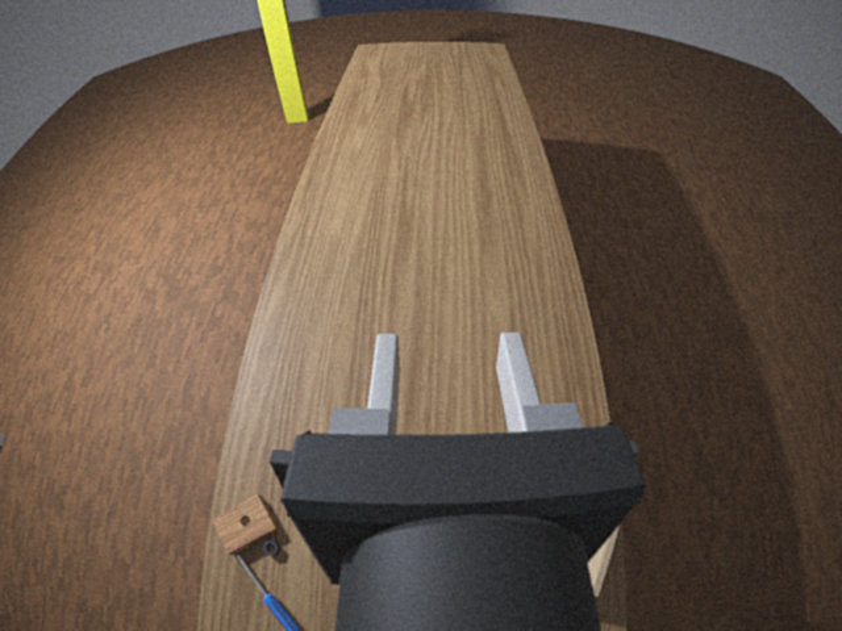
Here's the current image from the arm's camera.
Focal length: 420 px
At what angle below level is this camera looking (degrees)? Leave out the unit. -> 56
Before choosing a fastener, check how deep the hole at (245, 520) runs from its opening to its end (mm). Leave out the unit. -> 6
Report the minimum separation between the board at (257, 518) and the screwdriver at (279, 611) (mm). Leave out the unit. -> 6
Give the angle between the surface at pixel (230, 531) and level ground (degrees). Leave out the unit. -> 0
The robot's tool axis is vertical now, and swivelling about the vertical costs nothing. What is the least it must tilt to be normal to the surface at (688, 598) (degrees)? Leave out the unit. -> 0
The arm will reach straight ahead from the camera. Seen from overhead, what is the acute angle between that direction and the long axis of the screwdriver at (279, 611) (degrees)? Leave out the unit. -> 40
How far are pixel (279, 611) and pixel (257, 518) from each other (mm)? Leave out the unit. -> 128
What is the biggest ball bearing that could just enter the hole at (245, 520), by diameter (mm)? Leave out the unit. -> 15
